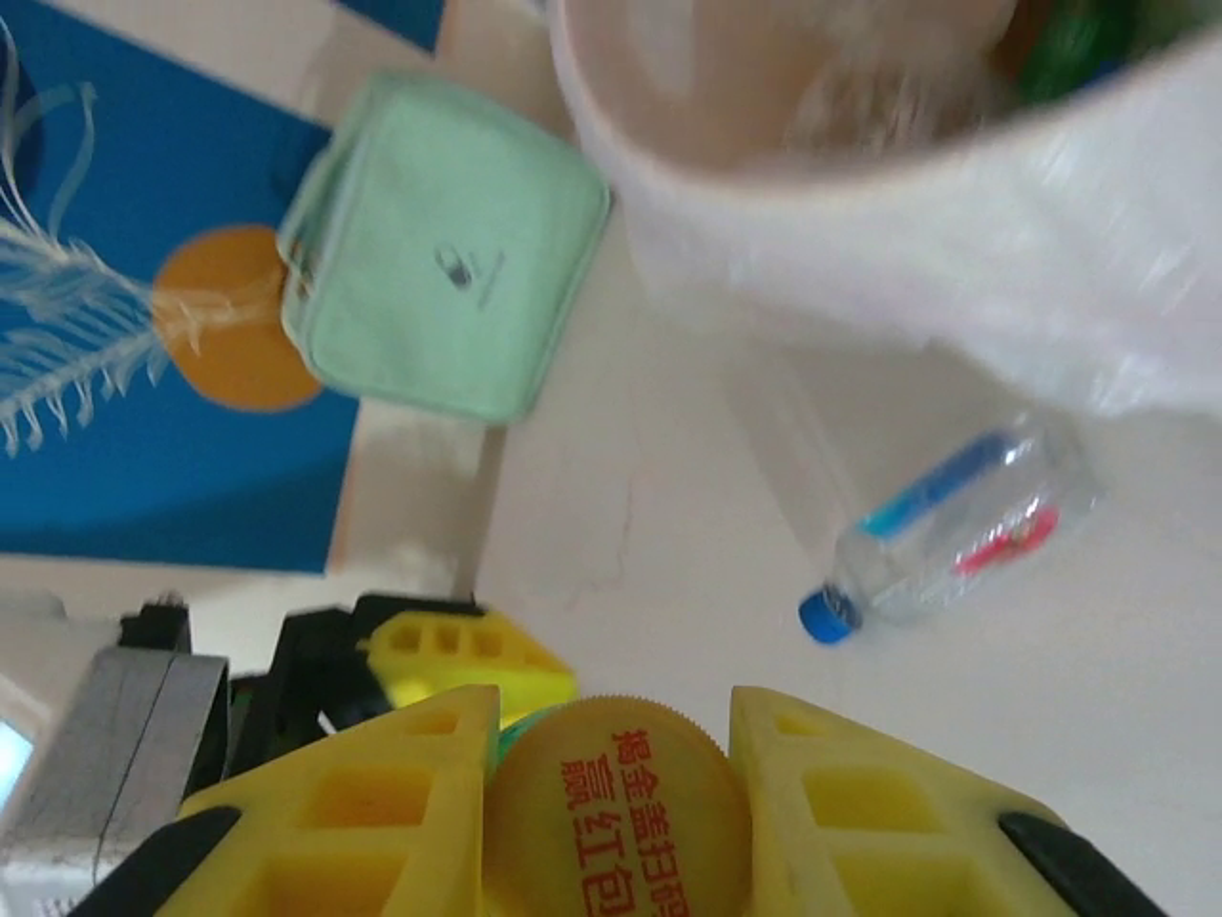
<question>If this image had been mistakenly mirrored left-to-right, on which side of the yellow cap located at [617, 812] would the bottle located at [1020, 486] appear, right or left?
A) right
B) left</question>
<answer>B) left</answer>
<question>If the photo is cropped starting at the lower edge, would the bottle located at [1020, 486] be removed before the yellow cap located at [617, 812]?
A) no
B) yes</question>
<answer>A) no</answer>
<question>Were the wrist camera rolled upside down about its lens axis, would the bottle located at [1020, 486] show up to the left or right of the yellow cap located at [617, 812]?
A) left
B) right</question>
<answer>A) left</answer>
